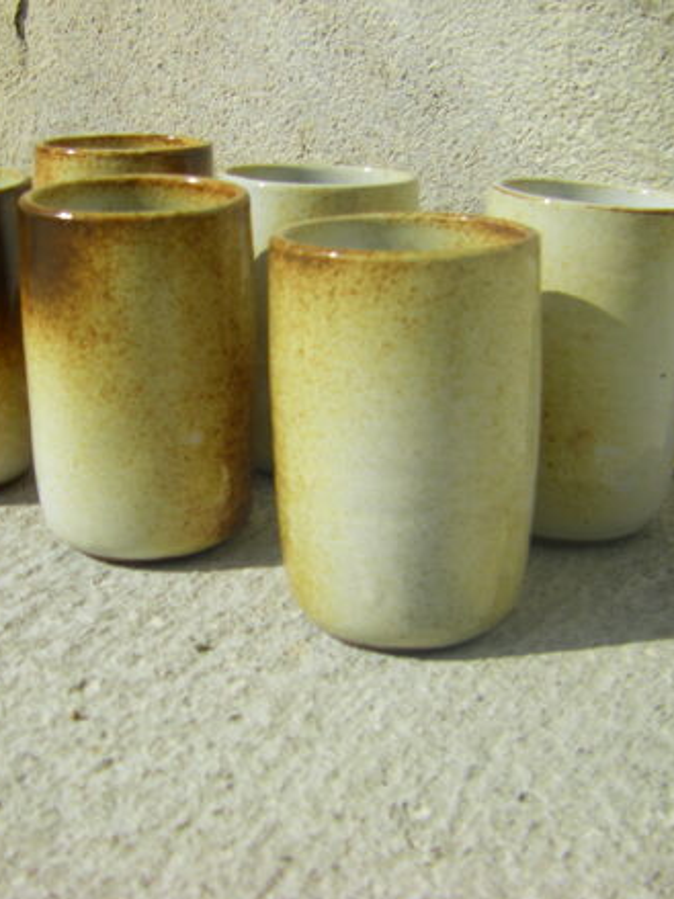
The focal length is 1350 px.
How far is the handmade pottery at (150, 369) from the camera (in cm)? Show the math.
Endpoints: (133, 175), (145, 562)
Physical size ≈ 13.2 cm
Apparent size = √((145 − 133)² + (562 − 175)²) = 387 px
Depth = focal length × physical size ÷ apparent size = 1350 × 13.2 ÷ 387 = 46.0 cm
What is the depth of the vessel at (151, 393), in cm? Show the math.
Endpoints: (137, 175), (137, 562)
Physical size ≈ 13.2 cm
Apparent size = 562 − 175 = 387 px
Depth = focal length × physical size ÷ apparent size = 1350 × 13.2 ÷ 387 = 46.0 cm
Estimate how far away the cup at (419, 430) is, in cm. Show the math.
Endpoints: (402, 214), (402, 652)
Physical size ≈ 13.0 cm
Apparent size = 652 − 214 = 438 px
Depth = focal length × physical size ÷ apparent size = 1350 × 13.0 ÷ 438 = 40.1 cm
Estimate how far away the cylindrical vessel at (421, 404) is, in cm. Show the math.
Endpoints: (404, 212), (404, 651)
Physical size ≈ 13.1 cm
Apparent size = 651 − 212 = 439 px
Depth = focal length × physical size ÷ apparent size = 1350 × 13.1 ÷ 439 = 40.3 cm
